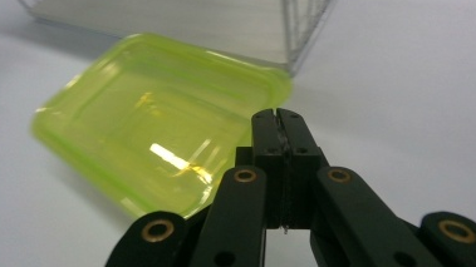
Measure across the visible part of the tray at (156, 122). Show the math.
Physical span: about 11.1 cm
Edge pixels: (100, 187), (202, 48)
Span in pixels = sqrt((202 - 100)^2 + (187 - 48)^2) = 172 px
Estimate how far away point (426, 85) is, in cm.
20.1
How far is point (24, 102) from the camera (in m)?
0.28
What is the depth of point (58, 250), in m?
0.18
